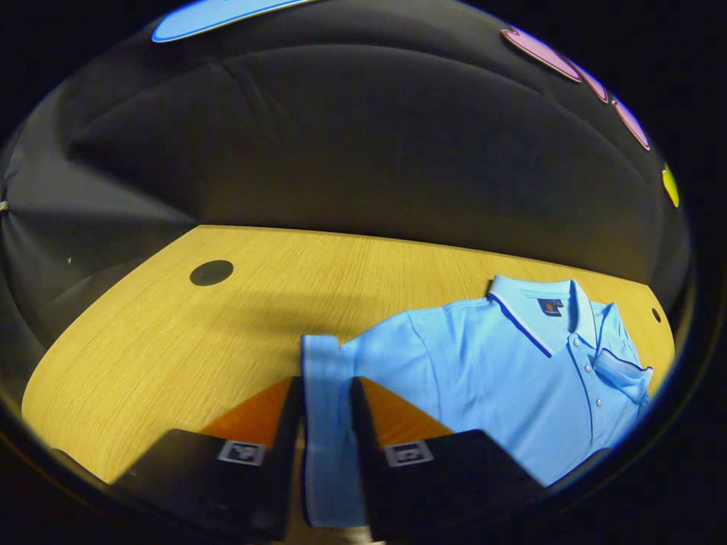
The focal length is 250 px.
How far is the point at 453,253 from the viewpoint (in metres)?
0.30

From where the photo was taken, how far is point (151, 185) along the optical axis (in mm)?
220

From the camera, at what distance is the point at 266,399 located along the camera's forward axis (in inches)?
3.90

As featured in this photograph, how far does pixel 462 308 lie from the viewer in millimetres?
212

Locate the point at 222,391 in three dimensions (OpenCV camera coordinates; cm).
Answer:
(-9.1, 9.2, 12.2)

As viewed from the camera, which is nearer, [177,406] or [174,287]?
[177,406]

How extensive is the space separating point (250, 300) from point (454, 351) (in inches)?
7.18

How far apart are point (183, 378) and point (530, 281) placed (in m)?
0.37

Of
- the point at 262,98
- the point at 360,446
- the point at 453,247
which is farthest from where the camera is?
the point at 453,247

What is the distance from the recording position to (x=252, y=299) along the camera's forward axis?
0.20 m

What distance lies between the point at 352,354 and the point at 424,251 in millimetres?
182

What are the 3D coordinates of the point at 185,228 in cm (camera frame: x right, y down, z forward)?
(-28.0, -8.3, 29.9)

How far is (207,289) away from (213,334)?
6.7cm

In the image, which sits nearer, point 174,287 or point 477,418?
point 477,418

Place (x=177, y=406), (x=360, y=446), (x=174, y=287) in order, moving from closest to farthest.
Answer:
(x=360, y=446)
(x=177, y=406)
(x=174, y=287)

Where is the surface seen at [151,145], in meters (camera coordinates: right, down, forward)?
(-0.256, -0.188, 0.169)

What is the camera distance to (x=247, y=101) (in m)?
0.15

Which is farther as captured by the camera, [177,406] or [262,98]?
[262,98]

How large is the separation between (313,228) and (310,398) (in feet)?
0.79

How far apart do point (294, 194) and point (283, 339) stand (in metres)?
0.18

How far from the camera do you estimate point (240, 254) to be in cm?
25.6

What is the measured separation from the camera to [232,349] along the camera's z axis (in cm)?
15.3

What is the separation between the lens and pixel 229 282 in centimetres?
21.5
